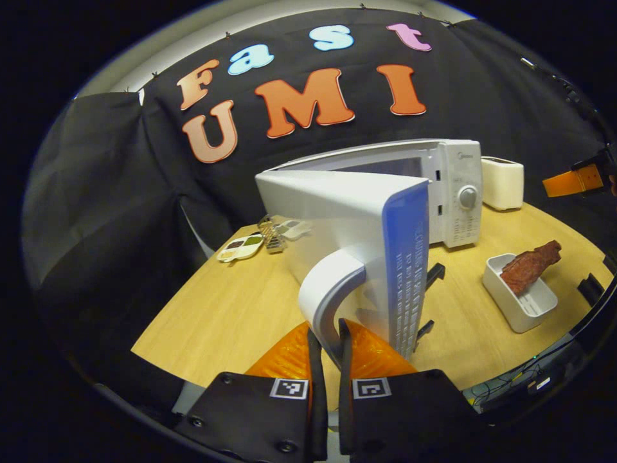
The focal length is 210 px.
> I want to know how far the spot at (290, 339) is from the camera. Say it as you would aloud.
Four inches
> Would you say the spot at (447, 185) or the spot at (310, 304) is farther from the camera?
The spot at (447, 185)
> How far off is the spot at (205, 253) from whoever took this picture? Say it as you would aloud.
Forty-four inches
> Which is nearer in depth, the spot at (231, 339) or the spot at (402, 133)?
The spot at (231, 339)
